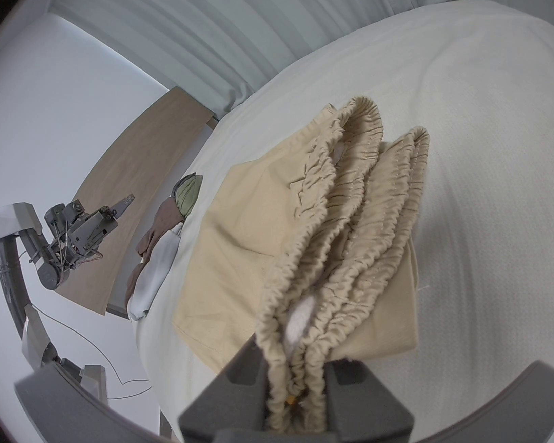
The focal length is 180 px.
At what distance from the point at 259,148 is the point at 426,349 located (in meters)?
0.351

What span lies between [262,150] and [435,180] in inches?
10.85

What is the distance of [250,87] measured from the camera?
1.052m

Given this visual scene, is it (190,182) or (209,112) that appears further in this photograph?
(209,112)

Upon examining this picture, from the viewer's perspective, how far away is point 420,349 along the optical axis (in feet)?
0.182

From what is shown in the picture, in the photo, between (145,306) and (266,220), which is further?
(145,306)

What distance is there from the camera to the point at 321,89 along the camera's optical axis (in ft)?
0.947

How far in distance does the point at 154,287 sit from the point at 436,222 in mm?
525

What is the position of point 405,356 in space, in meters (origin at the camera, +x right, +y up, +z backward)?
(0.061, -0.066, -0.058)

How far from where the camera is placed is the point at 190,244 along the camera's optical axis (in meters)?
0.354

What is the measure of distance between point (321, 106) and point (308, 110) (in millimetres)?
31

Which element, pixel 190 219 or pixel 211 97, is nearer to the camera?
pixel 190 219

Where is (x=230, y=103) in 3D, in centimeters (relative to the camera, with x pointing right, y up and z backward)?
(-35.5, 86.1, -114.3)

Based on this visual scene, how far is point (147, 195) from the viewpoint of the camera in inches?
34.51

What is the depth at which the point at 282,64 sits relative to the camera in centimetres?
86.1

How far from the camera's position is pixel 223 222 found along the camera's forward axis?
0.636 feet

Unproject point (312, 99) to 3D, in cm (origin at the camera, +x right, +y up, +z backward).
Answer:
(6.2, 22.8, -28.6)

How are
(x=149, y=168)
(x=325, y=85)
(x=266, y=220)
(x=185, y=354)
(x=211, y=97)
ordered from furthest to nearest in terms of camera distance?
(x=211, y=97)
(x=149, y=168)
(x=325, y=85)
(x=185, y=354)
(x=266, y=220)

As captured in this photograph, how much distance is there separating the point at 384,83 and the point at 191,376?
1.428 ft

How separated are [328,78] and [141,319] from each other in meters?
0.782

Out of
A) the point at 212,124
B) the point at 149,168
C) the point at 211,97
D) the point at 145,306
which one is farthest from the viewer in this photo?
the point at 212,124

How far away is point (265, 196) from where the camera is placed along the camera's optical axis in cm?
15.6

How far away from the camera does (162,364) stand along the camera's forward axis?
215mm
